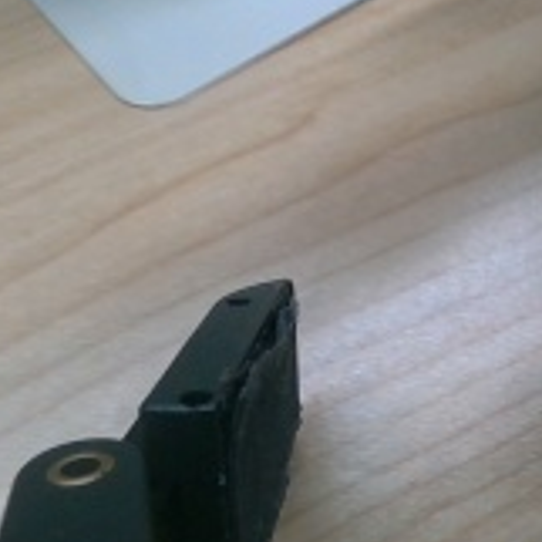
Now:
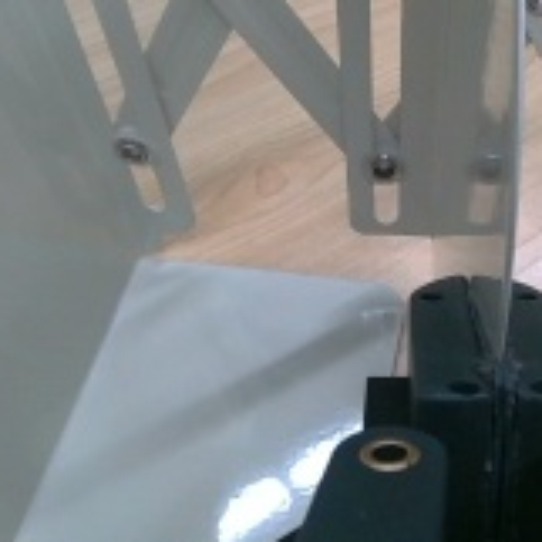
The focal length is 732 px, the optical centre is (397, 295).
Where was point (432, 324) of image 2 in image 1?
on the gripper
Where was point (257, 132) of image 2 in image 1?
out of view
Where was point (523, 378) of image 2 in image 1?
on the gripper
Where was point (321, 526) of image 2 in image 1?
on the gripper
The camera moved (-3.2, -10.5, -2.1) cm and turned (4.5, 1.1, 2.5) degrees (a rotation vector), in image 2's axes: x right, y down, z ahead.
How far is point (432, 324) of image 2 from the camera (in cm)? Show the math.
Same point in image 1: it moves with the camera, so can't triangulate
Depth: about 10.3 cm
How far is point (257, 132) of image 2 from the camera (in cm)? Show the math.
Same point in image 1: out of view, so can't triangulate
Depth: about 26.3 cm
